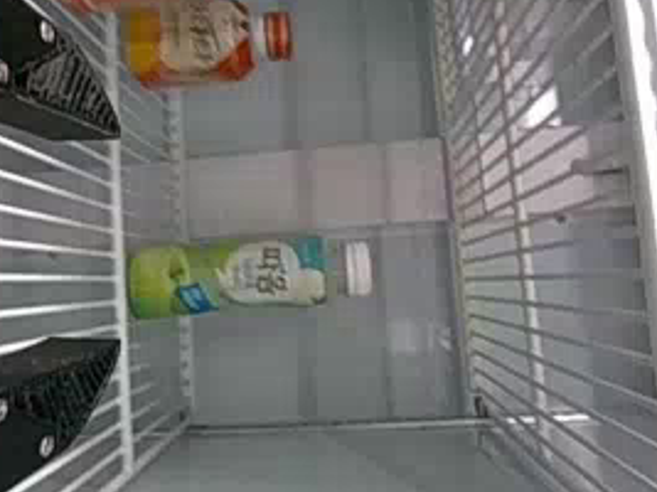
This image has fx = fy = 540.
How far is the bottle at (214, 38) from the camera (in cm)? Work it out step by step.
True span ≈ 13.0 cm
Endpoints: (124, 46), (290, 32)
Span in the image = √((290 - 124)² + (46 - 32)²) = 167 px
Depth = focal length · true span / span in the image = 540 · 13.0 / 167 = 42.0 cm
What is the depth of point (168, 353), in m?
0.540
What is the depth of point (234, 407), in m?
0.548
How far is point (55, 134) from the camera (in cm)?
16.6
